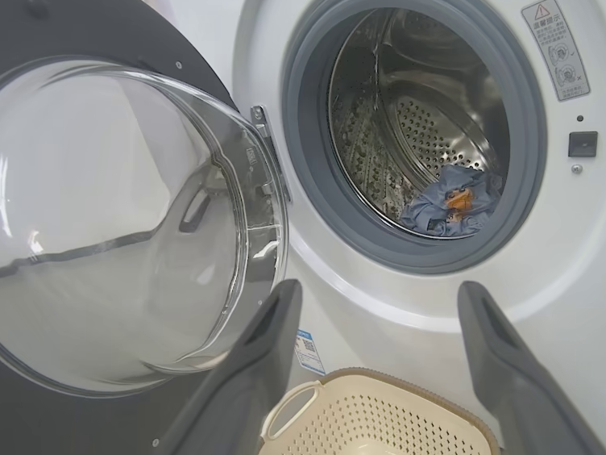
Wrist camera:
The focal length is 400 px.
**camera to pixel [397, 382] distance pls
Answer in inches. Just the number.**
20.0

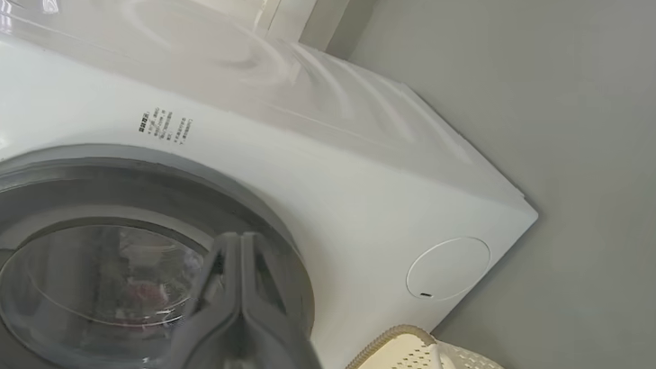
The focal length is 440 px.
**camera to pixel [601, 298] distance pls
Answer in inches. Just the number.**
18.9

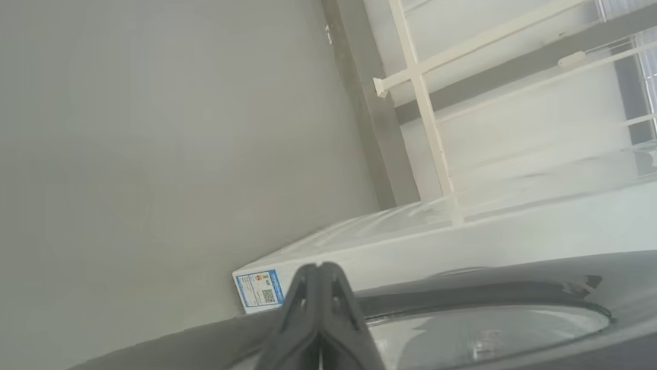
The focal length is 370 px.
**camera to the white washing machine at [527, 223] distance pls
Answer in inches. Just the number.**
16.2

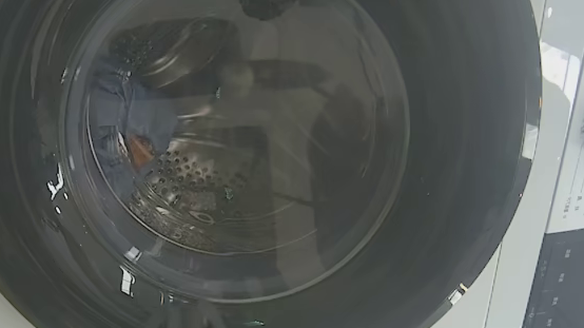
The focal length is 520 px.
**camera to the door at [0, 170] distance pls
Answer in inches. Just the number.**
13.9

